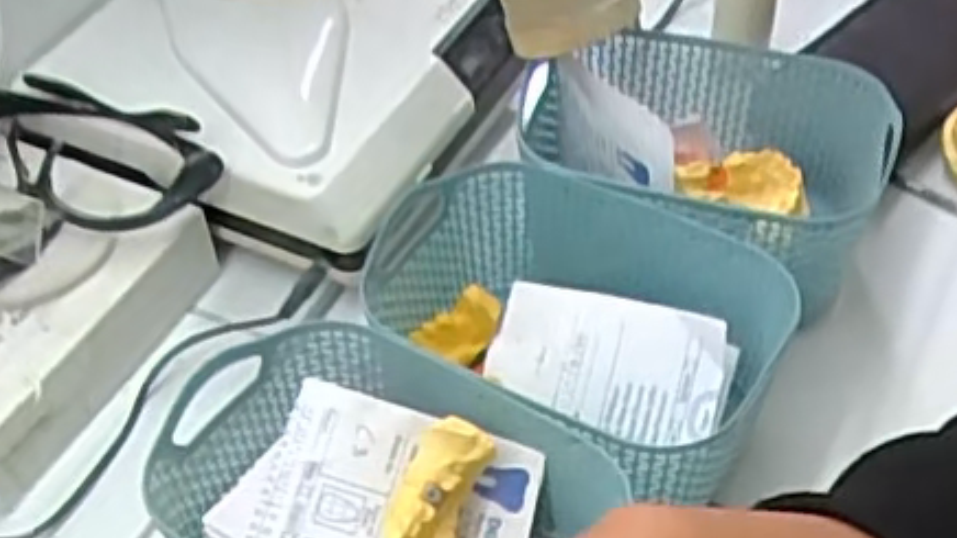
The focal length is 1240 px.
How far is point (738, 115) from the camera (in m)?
0.548
